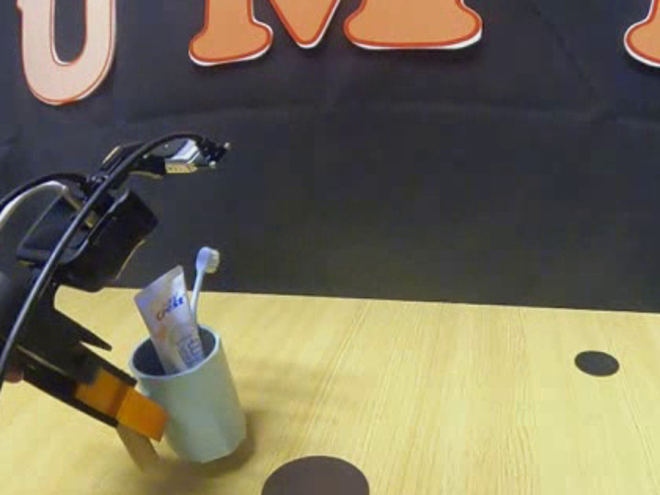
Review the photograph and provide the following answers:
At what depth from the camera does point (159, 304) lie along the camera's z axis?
33.0 cm

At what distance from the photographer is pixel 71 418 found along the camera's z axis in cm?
46.5

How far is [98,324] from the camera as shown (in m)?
0.677

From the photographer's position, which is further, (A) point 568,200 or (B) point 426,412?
(A) point 568,200

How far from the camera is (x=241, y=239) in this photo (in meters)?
0.654

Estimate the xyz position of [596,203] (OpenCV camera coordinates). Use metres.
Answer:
(0.270, -0.060, 0.472)

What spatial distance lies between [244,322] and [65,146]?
1.341 ft

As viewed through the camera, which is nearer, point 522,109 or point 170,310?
point 170,310

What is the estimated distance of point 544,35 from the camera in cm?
40.8

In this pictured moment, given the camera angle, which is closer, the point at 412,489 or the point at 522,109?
the point at 412,489

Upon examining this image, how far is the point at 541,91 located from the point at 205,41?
36.9 cm

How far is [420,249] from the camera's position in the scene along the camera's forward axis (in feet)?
1.891

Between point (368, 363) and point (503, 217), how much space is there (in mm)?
227

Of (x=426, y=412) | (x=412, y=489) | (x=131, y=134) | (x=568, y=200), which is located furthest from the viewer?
(x=131, y=134)

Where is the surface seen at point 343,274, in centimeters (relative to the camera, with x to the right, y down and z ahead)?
(1.6, 3.7, 63.1)

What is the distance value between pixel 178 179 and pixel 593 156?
1.611 ft

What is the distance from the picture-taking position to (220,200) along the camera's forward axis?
63.2 cm

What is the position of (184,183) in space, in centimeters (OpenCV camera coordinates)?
(-19.1, -9.8, 63.7)

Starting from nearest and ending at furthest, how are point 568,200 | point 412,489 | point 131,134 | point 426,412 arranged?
point 412,489, point 426,412, point 568,200, point 131,134

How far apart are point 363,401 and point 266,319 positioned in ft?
0.731

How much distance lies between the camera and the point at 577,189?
0.473 m

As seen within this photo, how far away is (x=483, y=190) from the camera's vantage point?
513 mm

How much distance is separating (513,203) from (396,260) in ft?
0.519
